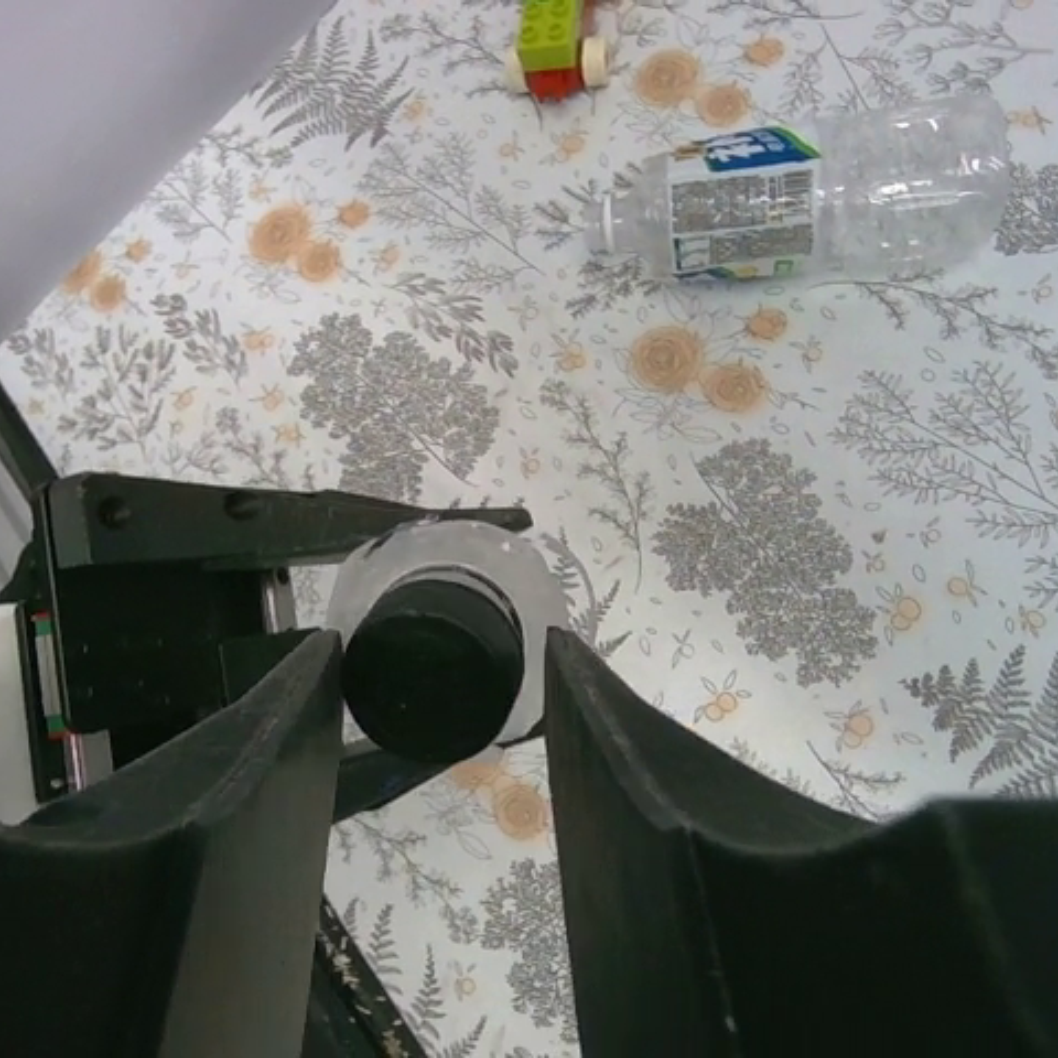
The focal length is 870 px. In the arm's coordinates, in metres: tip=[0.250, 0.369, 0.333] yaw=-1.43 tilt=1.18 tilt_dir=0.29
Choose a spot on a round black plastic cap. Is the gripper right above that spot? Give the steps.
Round black plastic cap: pixel (435, 660)
Spot straight below the gripper: (444, 650)
Offset right in the picture: about -0.001 m
Offset up in the picture: about -0.001 m
Picture right, in the arm's axes = (cos(yaw), sin(yaw)) = (cos(-1.43), sin(-1.43)) = (0.140, -0.990)
Picture up, in the arm's axes = (-sin(yaw), cos(yaw)) = (0.990, 0.140)
Move = offset right * picture right + offset up * picture up = -0.001 * (0.140, -0.990) + (-0.001) * (0.990, 0.140) = (-0.001, 0.001) m
Goal = tip + move = (0.250, 0.369) + (-0.001, 0.001) = (0.249, 0.370) m
Distance to move = sqrt((-0.001)^2 + 0.001^2) = 0.001 m
Lined up (within 0.02 m)? 0.001 < 0.02, so yes
